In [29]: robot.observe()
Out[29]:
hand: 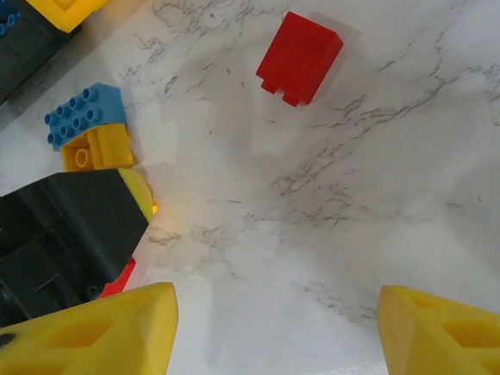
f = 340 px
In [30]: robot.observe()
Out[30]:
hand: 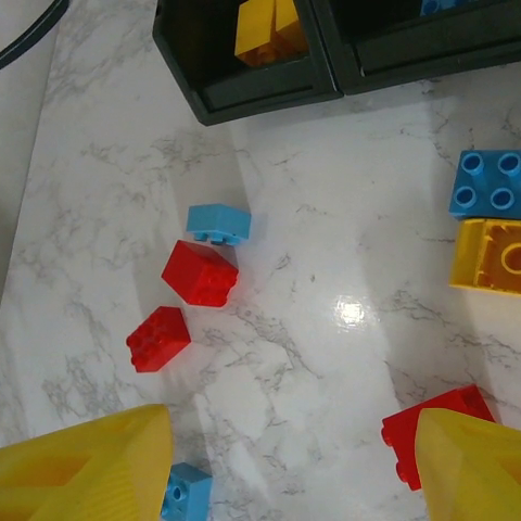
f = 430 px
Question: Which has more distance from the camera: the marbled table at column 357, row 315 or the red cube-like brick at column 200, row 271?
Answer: The red cube-like brick.

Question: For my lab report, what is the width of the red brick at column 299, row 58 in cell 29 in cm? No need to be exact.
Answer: 3 cm.

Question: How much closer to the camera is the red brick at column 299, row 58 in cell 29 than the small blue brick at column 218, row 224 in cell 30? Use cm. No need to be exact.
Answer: 11 cm.

